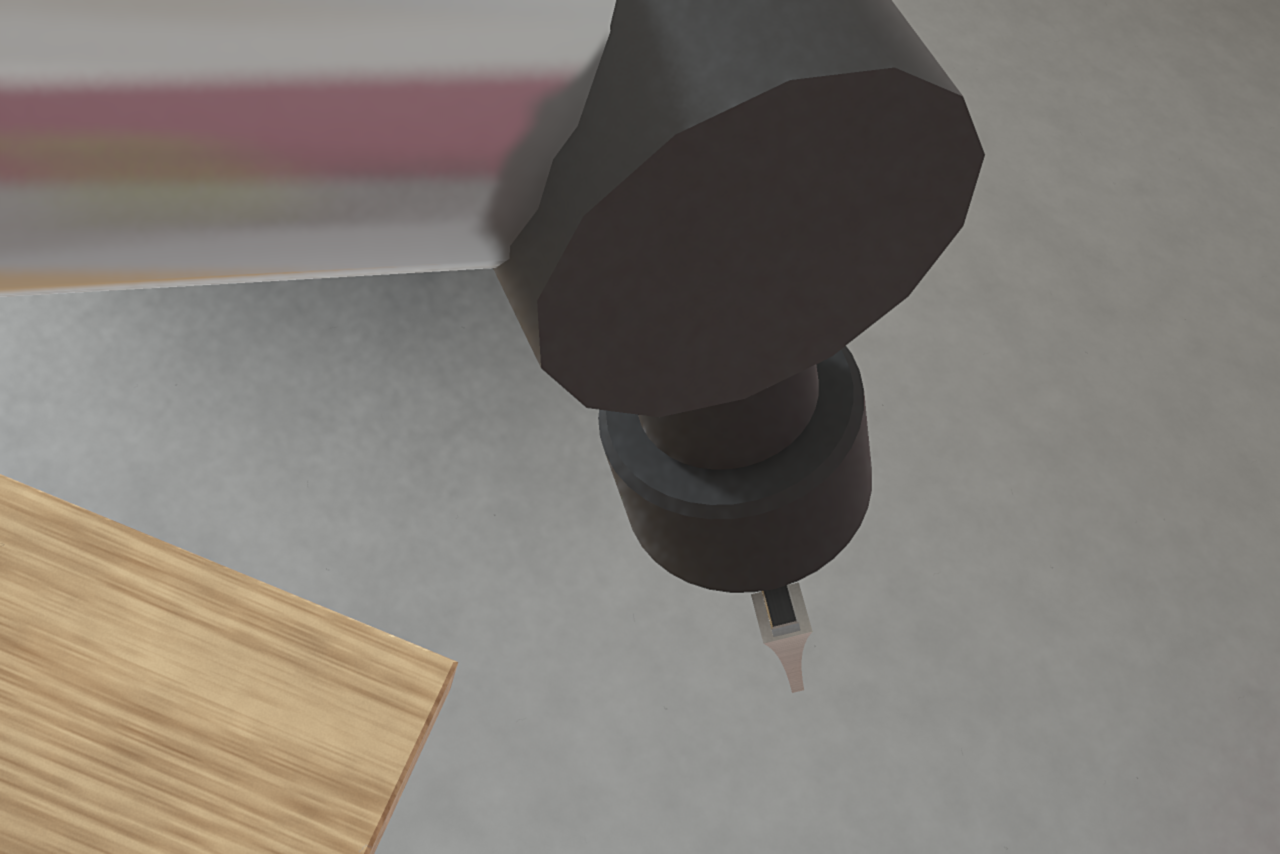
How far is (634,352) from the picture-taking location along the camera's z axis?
1.060 ft

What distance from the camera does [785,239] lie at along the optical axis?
1.025 feet

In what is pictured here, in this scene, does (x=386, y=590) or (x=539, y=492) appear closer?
(x=386, y=590)

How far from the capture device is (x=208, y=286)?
1.793 m

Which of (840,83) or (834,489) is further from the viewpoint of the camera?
(834,489)

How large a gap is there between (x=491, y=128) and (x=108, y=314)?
1.571 metres

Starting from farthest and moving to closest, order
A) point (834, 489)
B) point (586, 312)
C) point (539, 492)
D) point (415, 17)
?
point (539, 492) → point (834, 489) → point (586, 312) → point (415, 17)

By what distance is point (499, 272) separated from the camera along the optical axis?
12.67 inches

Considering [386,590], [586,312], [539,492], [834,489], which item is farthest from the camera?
[539,492]

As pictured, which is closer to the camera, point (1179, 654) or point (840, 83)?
point (840, 83)

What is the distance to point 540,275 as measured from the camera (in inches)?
11.54

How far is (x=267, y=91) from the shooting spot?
247 mm

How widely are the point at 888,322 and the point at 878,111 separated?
5.774 ft

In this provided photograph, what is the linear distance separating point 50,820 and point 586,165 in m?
0.450

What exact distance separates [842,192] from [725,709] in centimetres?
135.0

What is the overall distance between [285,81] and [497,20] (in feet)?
0.139

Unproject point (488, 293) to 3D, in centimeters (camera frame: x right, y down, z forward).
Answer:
(-18.7, -16.4, 189.0)

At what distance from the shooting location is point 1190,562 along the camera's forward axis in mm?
1893

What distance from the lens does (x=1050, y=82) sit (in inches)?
96.41

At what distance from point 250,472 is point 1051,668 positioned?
0.920 metres

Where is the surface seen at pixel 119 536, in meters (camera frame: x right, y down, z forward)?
(-0.237, 0.050, 0.697)

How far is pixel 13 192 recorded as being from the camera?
0.758ft

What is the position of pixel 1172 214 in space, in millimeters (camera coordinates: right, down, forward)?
(803, -321, 2314)
